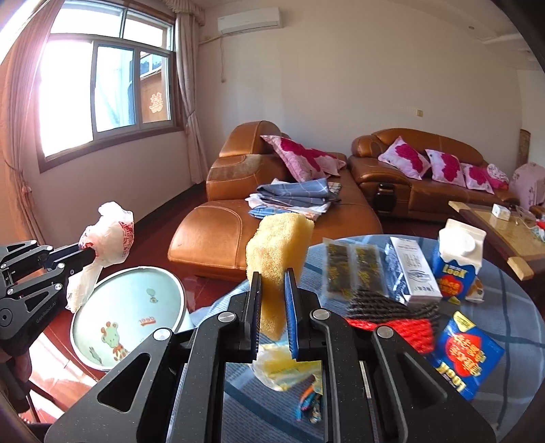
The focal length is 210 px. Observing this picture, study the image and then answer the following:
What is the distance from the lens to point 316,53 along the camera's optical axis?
185.0 centimetres

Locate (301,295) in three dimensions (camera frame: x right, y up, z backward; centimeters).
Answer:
(1.5, -3.3, -9.3)

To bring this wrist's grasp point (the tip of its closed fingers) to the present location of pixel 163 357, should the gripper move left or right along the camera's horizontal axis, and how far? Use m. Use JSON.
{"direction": "left", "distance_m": 0.035}

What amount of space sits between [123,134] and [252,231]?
61.39 inches

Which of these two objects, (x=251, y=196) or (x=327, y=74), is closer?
(x=251, y=196)

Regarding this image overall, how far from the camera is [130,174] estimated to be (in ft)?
5.09

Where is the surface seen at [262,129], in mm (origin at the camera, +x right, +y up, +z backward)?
(-54, 732, -1521)

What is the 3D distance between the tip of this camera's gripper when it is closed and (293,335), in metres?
0.06

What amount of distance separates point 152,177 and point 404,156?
2.50m

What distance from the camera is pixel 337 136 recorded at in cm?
228.5

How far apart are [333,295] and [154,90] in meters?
2.63

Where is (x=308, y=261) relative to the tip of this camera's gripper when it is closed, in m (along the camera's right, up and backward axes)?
(0.060, -0.022, -0.191)

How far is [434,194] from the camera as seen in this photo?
4.563 ft

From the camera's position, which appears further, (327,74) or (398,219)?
(327,74)

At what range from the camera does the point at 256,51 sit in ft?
6.42

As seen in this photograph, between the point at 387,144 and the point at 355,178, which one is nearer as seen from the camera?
the point at 355,178

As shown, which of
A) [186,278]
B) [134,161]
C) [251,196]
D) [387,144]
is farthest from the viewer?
[387,144]

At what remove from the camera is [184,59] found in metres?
1.76

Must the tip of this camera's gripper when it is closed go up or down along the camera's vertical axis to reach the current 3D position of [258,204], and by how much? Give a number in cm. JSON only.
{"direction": "up", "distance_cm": 12.3}

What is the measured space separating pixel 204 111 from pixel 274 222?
111.95 inches

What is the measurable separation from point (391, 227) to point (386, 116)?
57.61 inches

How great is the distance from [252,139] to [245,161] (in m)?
0.25

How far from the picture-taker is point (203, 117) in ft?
8.00

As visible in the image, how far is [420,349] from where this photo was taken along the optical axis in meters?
0.12

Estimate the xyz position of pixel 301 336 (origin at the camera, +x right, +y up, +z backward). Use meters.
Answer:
(0.011, -0.041, -0.068)

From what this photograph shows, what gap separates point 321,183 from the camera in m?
1.07

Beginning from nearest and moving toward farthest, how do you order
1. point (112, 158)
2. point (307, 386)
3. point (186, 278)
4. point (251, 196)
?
point (307, 386) → point (251, 196) → point (186, 278) → point (112, 158)
